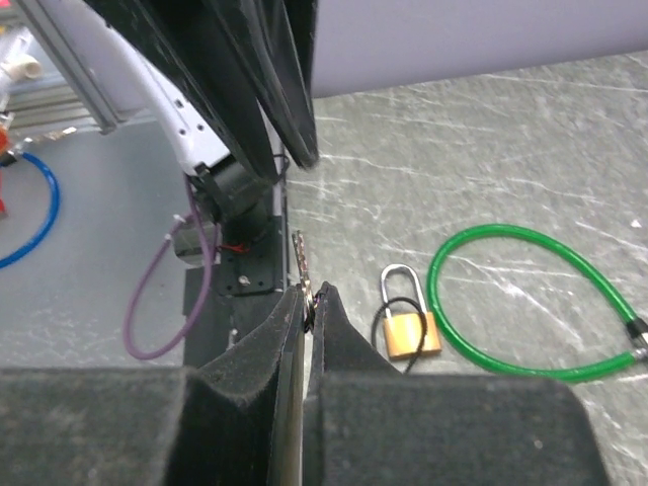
Q: Which of the point at [326, 34] and the point at [66, 353] is at the greater distance from the camera?
A: The point at [326, 34].
Q: Measure how far the point at [66, 353] and the point at [157, 301] are from each other. Answer in cm. Round it.
A: Approximately 12 centimeters.
Q: Q: distance between the point at [326, 34] and the point at [107, 319]? Answer in cm. Round it.
A: Approximately 52 centimeters.
Q: Out of the point at [107, 319] and the point at [425, 135], which one is the farther away?
A: The point at [425, 135].
